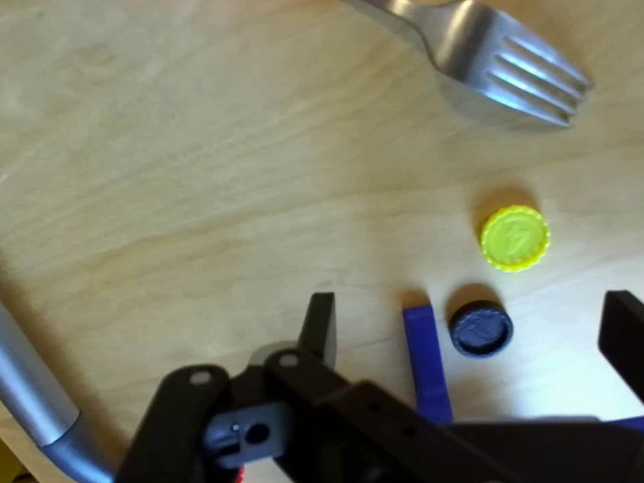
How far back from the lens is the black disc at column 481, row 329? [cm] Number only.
24.6
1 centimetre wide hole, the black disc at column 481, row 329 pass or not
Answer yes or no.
no
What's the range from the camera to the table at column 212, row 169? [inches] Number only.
8.3
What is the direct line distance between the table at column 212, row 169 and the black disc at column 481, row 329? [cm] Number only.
14.6
